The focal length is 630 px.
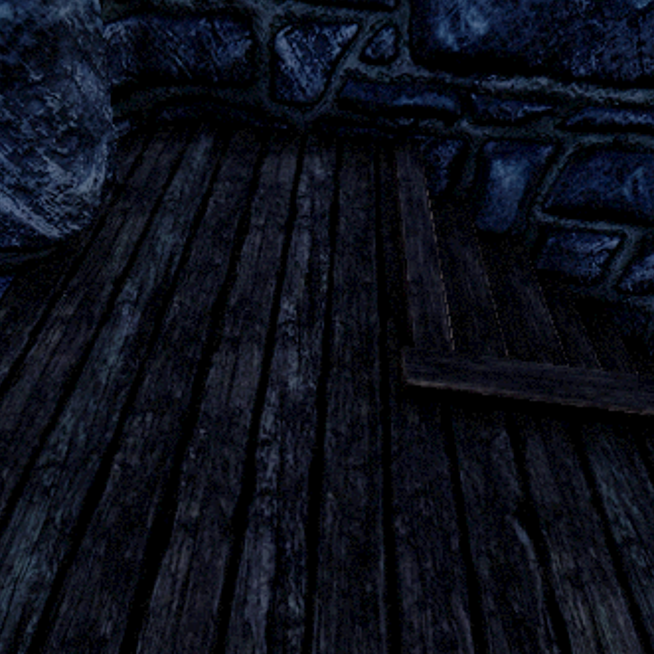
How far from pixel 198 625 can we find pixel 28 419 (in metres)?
0.79

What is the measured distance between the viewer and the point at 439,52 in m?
3.32

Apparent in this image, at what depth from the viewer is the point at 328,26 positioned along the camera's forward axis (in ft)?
10.7

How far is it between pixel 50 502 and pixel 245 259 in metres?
1.27

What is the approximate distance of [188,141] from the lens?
3290 millimetres

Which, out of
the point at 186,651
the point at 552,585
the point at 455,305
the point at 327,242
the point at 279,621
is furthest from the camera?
the point at 455,305

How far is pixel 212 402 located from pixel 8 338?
2.33 feet

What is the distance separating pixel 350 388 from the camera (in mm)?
1973

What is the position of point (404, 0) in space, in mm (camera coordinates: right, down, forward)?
(322, -1450, 3201)

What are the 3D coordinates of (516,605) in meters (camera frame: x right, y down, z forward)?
(0.43, 0.65, 1.44)

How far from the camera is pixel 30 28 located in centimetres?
177

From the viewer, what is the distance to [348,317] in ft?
7.45

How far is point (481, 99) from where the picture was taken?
3.45 m

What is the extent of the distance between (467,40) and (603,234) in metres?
1.33

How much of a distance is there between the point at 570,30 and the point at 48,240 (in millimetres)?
2550

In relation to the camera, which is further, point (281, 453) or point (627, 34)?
point (627, 34)

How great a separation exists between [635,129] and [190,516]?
121 inches

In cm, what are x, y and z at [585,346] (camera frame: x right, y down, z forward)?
(128, 13, 339)

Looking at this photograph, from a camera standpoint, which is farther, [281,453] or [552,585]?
[281,453]

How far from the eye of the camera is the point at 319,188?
9.93 feet

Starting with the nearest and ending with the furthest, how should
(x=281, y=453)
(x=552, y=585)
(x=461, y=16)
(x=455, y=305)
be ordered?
(x=552, y=585)
(x=281, y=453)
(x=455, y=305)
(x=461, y=16)

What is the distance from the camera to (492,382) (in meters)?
1.98

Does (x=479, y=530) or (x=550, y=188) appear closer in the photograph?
(x=479, y=530)
